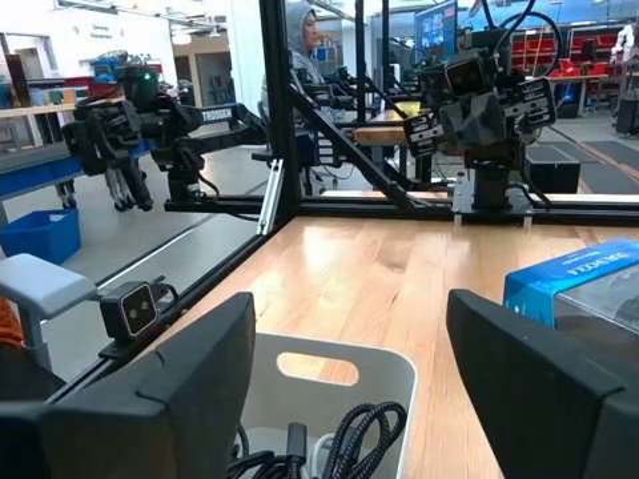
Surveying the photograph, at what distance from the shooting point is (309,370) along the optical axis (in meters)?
0.38

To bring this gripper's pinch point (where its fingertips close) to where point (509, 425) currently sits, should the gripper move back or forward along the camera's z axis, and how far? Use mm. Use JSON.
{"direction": "back", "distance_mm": 27}

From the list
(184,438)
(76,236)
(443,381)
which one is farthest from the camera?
(76,236)

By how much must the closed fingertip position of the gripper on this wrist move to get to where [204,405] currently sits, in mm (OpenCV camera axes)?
(-28, 7, -41)

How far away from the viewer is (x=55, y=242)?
2567 mm

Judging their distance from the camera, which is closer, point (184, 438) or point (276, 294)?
point (184, 438)

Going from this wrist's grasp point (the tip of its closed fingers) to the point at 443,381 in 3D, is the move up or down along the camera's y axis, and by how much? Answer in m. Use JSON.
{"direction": "down", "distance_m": 0.099}

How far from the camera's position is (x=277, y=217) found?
0.78 m

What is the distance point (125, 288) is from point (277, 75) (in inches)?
17.71

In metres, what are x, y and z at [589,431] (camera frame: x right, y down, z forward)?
(0.039, 0.028, 0.063)

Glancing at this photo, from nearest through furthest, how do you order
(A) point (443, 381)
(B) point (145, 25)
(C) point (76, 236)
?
(A) point (443, 381), (C) point (76, 236), (B) point (145, 25)

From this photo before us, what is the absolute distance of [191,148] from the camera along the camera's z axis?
0.90 meters

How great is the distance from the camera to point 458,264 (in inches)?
22.87

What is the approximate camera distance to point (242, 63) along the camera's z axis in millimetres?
3574

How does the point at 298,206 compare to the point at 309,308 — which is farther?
the point at 298,206

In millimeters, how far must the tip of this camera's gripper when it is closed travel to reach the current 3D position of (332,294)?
410

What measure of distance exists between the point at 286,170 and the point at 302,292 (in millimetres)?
322

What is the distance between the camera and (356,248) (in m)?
0.66

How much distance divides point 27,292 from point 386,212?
2.178ft

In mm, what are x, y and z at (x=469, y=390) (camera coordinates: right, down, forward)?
(35, 35, 101)

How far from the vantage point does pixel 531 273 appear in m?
0.40

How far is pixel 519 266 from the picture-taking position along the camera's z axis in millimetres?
560

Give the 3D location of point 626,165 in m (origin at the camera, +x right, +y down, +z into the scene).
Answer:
(2.288, -0.551, 3.216)

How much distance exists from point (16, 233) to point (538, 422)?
299.5 centimetres

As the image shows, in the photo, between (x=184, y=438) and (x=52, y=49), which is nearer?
(x=184, y=438)

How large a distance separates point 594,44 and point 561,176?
3.14 metres

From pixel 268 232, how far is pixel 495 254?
355mm
